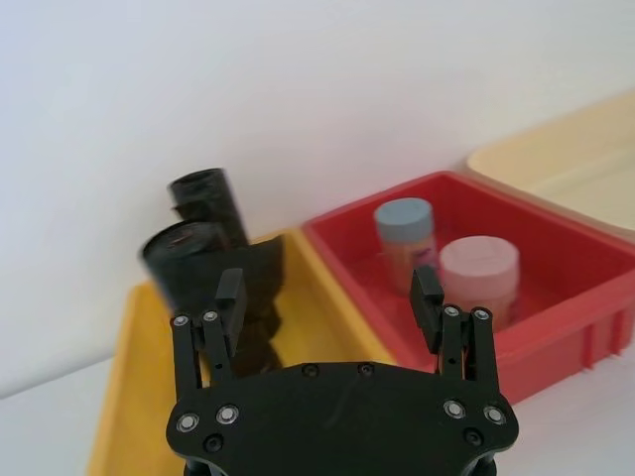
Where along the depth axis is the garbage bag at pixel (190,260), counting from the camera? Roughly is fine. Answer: 20 centimeters
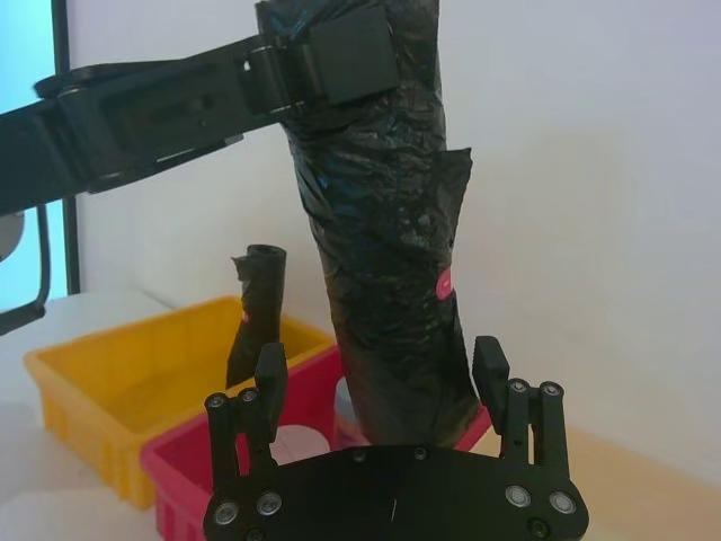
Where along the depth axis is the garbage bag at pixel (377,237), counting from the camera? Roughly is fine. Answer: 12 centimeters
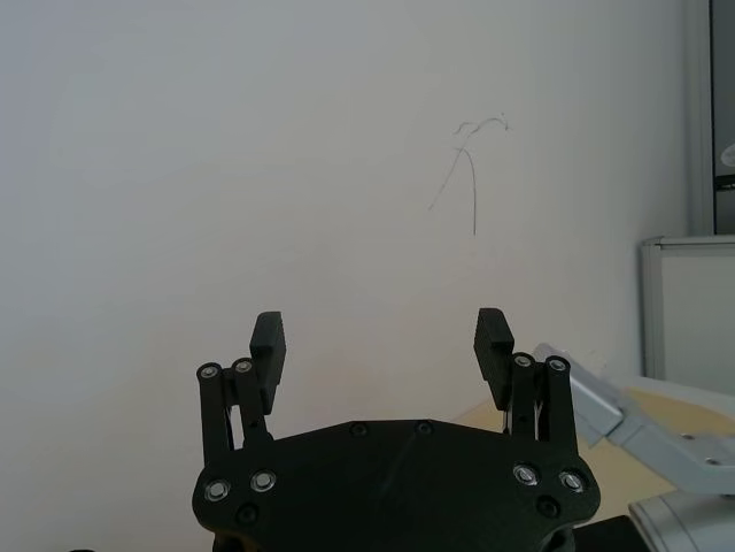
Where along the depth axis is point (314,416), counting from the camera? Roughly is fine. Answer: 44 centimeters
